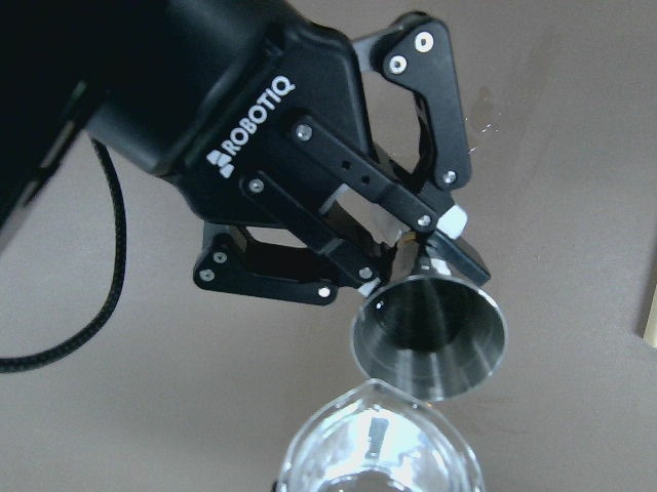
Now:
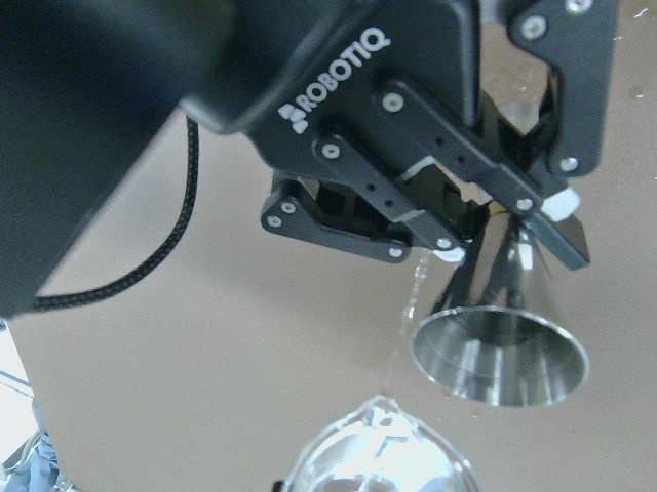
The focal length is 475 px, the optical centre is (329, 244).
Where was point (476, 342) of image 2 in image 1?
[409, 351]
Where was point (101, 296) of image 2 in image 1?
[24, 364]
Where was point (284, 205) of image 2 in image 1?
[216, 255]
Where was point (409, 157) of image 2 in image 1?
[323, 191]
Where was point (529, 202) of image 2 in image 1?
[427, 218]
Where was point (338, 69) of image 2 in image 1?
[255, 113]
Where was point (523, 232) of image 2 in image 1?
[429, 249]
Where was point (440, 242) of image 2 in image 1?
[362, 273]
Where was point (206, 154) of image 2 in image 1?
[124, 293]
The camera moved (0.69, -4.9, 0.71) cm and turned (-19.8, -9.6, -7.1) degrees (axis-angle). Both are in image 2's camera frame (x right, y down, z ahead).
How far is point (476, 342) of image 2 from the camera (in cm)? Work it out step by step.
In image 1: (409, 351)
Lens distortion: small
Corrected for the turn = (409, 351) rotated by (19.8, 9.6, 7.1) degrees = (488, 200)
Shift in y = 200 - 342 = -142 px
Pixels from centre = 200 - 244 = -44 px
Depth = (focal length * move down - pixels from centre * move ahead) / shift = (475 * (-4.9) - (-44) * 0.71) / (-142) = (-2327.5 - (-31.24)) / (-142) = -2296.26 / (-142) = 16.2 cm
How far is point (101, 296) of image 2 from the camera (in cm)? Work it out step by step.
In image 1: (24, 364)
Lens distortion: small
Corrected for the turn = (24, 364) rotated by (19.8, 9.6, 7.1) degrees = (128, 164)
Shift in y = 164 - 296 = -132 px
Pixels from centre = 164 - 244 = -80 px
Depth = (focal length * move down - pixels from centre * move ahead) / shift = (475 * (-4.9) - (-80) * 0.71) / (-132) = (-2327.5 - (-56.8)) / (-132) = -2270.7 / (-132) = 17.2 cm
